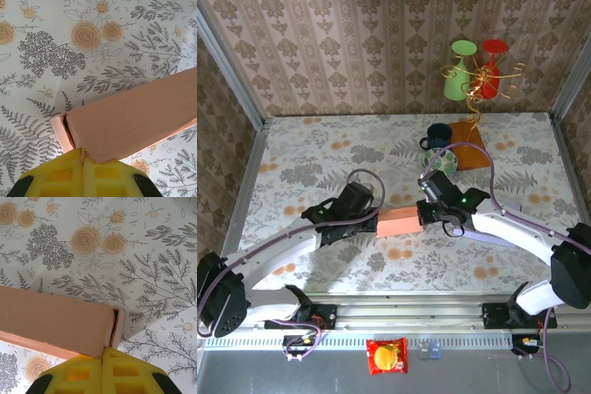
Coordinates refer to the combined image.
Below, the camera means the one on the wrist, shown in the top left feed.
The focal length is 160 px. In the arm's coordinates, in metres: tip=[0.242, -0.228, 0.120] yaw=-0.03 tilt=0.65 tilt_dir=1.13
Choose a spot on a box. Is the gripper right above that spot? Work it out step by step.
Box: pixel (141, 119)
Spot straight below the gripper: (59, 139)
Gap right in the image ≈ 0.033 m
Gap up in the image ≈ 0.021 m
Image right, in the arm's axes = (cos(yaw), sin(yaw)) = (cos(-0.03), sin(-0.03)) = (1.000, -0.030)
Image up, in the arm's axes = (-sin(yaw), cos(yaw)) = (0.030, 1.000)
Move = gap right × image right + gap up × image up = 0.033 × (1.000, -0.030) + 0.021 × (0.030, 1.000) = (0.034, 0.020) m
Goal = tip + move = (0.242, -0.228) + (0.034, 0.020) = (0.276, -0.208) m
Length of the move = √(0.034² + 0.020²) = 0.039 m
Lined up (within 0.02 m)? 0.039 ≥ 0.02, so no
